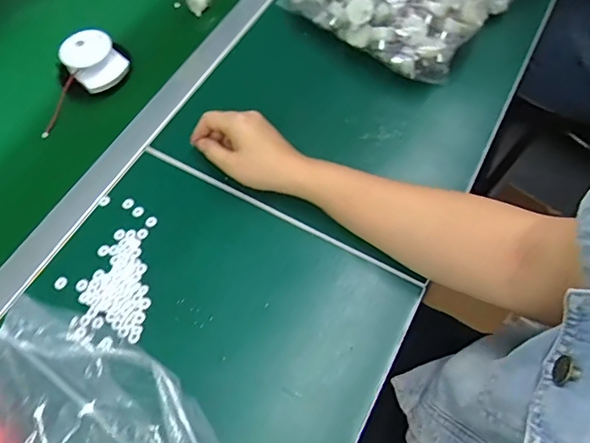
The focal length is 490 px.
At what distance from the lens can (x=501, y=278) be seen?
0.437 metres

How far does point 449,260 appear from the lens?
0.460 metres

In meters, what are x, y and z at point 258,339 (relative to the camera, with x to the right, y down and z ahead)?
(-0.035, 0.111, 0.471)

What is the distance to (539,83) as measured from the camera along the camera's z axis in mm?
884

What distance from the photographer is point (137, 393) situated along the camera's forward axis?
1.318 ft

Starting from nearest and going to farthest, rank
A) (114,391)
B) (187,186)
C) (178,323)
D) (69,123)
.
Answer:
(114,391), (178,323), (187,186), (69,123)

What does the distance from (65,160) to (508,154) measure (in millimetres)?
929

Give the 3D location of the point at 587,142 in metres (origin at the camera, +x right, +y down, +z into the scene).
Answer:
(0.528, -0.146, 0.942)

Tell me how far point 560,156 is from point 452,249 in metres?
0.699

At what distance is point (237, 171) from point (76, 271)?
0.646ft

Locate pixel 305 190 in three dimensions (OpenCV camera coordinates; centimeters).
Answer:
(1.0, -3.2, 51.2)

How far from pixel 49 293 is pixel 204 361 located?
0.172 m

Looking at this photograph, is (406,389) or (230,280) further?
(406,389)

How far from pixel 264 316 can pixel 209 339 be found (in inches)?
2.24

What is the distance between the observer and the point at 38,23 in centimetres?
95.3

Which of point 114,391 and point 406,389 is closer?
point 114,391

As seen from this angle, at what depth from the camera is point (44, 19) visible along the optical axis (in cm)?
96.7

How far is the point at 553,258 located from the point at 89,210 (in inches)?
17.58

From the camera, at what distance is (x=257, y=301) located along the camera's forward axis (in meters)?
0.486

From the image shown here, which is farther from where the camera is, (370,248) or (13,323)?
(370,248)

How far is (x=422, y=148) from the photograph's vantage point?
1.935 ft

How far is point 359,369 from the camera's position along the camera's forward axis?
0.461m

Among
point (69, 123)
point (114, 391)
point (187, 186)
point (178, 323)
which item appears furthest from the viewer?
point (69, 123)
